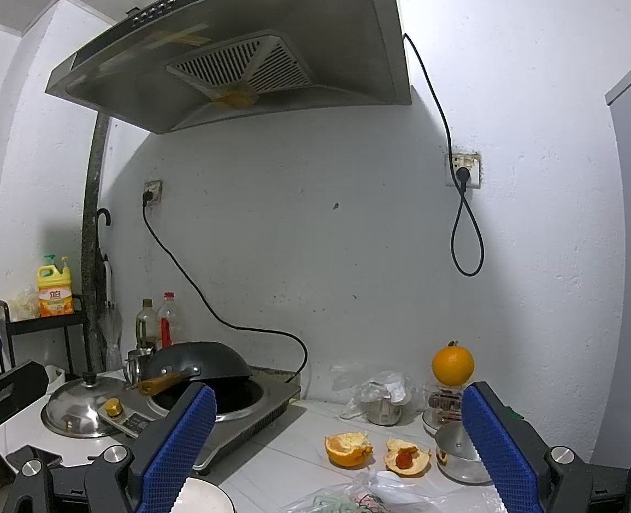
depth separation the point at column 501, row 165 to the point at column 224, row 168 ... 0.25 m
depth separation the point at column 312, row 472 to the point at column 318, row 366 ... 0.36 m
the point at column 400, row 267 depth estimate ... 0.83 m
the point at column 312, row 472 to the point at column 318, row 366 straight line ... 0.37 m
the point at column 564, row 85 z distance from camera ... 0.69 m
